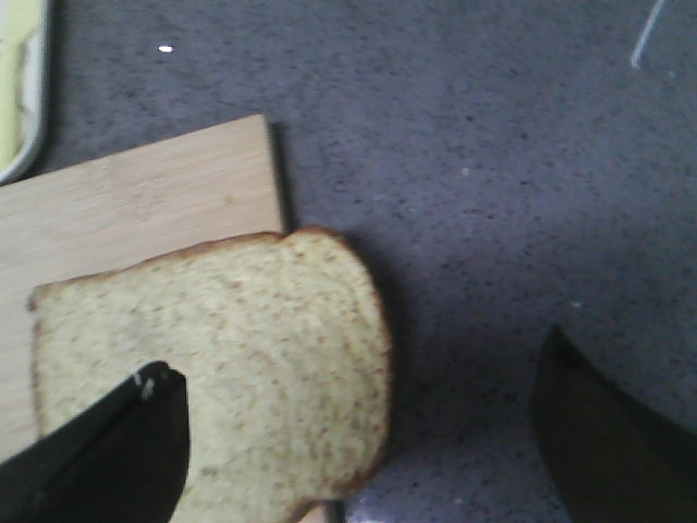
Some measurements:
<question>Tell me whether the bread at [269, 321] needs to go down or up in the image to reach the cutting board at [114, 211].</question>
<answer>Up.</answer>
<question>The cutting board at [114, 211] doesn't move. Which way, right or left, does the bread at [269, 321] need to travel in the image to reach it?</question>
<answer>Left.</answer>
